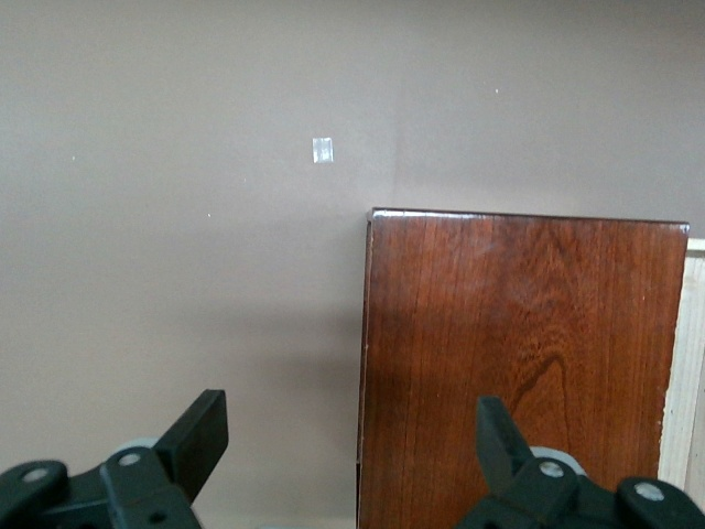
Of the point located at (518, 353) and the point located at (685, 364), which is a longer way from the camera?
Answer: That would be the point located at (685, 364).
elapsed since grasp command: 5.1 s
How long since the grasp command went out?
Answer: 5.1 s
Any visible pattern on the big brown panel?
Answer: Yes, it has dark wood grain streaks running mostly up and down.
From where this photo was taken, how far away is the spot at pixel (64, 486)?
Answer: Roughly 4.1 in from the viewpoint.
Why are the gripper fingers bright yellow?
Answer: They aren't, they're black.
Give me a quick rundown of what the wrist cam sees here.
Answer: A glossy reddish-brown wooden panel or box stands at the lower right against a plain greyish-beige surface, with a strip of pale wood at the right edge. Two black gripper fingers poke in from the bottom corners. There's also a small shiny clear or whitish square on the plain surface.
